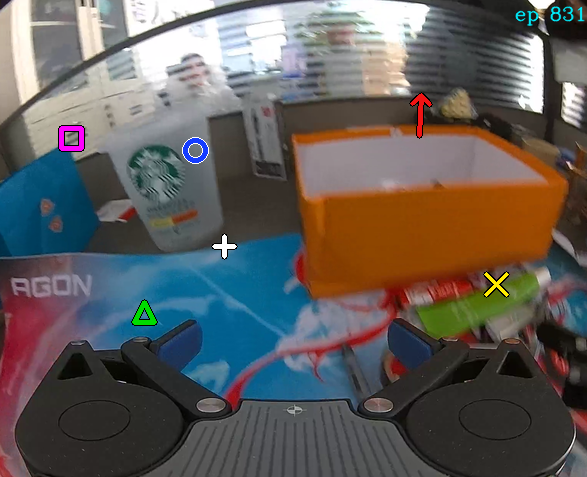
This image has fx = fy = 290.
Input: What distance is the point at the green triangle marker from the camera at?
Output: Roughly 27.4cm
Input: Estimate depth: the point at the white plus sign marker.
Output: Roughly 36.2cm
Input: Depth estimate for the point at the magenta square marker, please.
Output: Roughly 50.9cm
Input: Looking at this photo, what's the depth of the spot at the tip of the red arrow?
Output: Roughly 48.0cm
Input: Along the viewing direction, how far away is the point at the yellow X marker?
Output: Roughly 22.4cm
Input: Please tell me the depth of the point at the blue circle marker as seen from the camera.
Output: Roughly 32.0cm
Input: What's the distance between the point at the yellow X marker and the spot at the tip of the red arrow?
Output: Roughly 42.3cm
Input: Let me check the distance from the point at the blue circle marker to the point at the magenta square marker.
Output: Roughly 48.5cm
